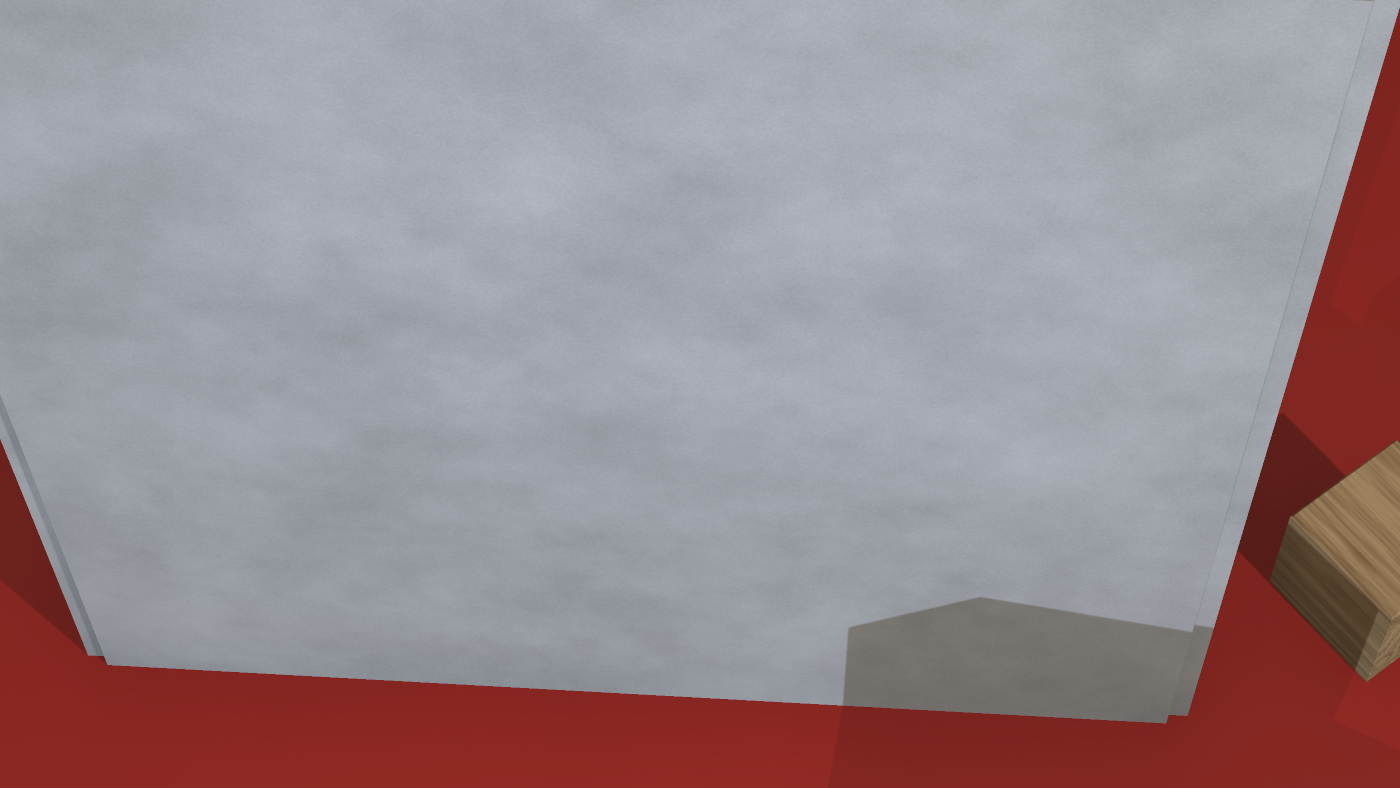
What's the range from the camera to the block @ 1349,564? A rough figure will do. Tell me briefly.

Maybe 112 cm.

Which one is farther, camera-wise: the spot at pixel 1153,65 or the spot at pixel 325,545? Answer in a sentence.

The farther one is the spot at pixel 325,545.

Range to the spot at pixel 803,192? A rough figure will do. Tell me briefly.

Looks like 87 cm.

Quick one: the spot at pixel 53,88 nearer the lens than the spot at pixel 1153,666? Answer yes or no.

yes

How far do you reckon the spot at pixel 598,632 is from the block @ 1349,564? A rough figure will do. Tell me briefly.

Best guess: 27 cm.

